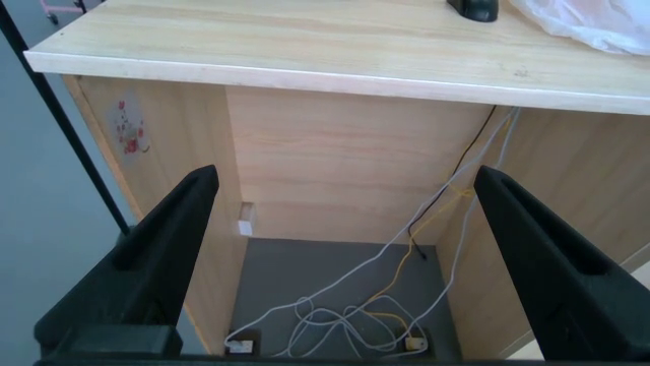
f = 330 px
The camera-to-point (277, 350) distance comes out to 104.6 cm.
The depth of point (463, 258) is 107.3 cm.
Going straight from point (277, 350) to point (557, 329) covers 108.4 cm.
